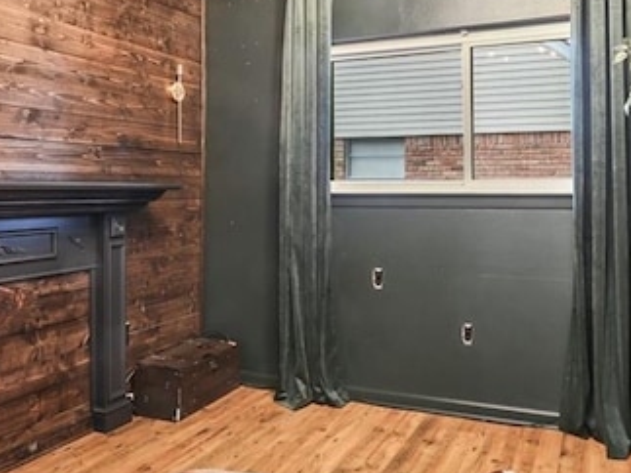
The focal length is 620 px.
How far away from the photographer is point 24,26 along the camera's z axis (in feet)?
8.75

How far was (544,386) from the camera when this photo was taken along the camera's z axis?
3148 mm

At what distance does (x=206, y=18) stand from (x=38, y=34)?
4.33 feet

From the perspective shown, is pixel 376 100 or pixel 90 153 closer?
pixel 90 153

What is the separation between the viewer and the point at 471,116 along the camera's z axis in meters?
3.36

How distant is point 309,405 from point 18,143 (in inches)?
79.2

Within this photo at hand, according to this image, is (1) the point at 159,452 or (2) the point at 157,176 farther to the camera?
(2) the point at 157,176

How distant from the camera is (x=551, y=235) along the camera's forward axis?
3097mm

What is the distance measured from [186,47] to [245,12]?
1.37 feet

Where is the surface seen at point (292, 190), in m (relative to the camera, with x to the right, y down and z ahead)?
(-0.13, -0.27, 3.51)

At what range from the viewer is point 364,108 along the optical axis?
3.65 m

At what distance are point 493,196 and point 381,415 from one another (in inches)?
51.1

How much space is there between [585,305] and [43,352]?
2500 mm

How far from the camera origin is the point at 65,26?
2.87 m

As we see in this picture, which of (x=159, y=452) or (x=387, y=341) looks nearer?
(x=159, y=452)

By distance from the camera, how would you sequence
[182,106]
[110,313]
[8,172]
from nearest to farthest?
[8,172] < [110,313] < [182,106]

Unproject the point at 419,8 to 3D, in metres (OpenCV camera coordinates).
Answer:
(0.57, -1.25, 3.33)

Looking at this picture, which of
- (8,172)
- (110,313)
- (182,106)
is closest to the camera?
(8,172)

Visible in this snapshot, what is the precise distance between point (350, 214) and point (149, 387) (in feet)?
4.68

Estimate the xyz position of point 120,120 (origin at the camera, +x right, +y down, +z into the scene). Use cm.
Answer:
(-103, -62, 323)

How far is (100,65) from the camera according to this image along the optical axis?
309cm

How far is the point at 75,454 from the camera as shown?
285 cm

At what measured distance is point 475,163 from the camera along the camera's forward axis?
133 inches
